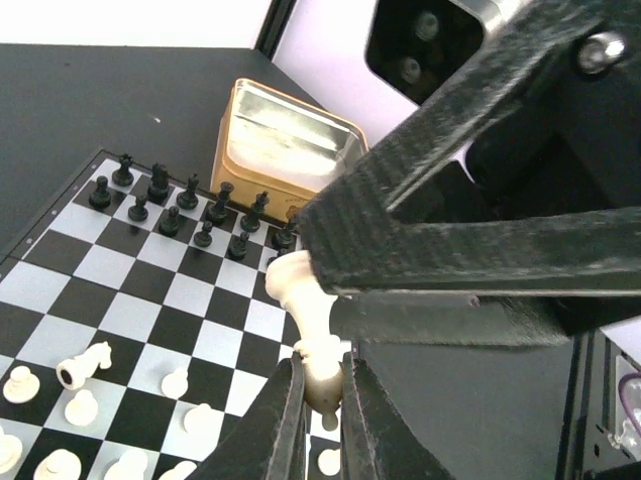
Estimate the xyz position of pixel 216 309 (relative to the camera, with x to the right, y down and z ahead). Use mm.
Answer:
(-81, 54, 307)

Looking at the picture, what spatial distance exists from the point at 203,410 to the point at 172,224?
0.508ft

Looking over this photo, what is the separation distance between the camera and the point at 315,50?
2.335 ft

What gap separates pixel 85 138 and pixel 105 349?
236 millimetres

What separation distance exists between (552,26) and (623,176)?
0.03 metres

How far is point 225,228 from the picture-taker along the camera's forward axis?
368 millimetres

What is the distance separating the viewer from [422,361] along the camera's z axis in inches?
15.49

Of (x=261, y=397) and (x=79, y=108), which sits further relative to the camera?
(x=79, y=108)

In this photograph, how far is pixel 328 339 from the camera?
9.4 cm

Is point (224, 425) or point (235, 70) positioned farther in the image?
point (235, 70)

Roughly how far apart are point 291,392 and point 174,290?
0.25 m

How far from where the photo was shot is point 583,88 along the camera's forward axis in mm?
73

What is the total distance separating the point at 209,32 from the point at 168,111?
0.26 metres

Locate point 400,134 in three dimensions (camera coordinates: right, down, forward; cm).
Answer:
(1.4, -1.9, 7.1)

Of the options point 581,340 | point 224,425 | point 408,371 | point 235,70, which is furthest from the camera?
point 235,70

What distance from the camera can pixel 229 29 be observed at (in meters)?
0.68

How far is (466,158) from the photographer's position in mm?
134

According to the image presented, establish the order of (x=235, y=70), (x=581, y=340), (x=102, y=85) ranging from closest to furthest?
1. (x=102, y=85)
2. (x=581, y=340)
3. (x=235, y=70)

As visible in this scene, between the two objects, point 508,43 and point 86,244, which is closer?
point 508,43

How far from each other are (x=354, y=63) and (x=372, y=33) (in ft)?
1.91

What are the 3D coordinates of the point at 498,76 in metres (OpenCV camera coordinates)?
(0.032, -0.030, 0.071)

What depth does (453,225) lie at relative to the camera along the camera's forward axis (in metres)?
0.07

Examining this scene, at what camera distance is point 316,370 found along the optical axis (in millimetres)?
83
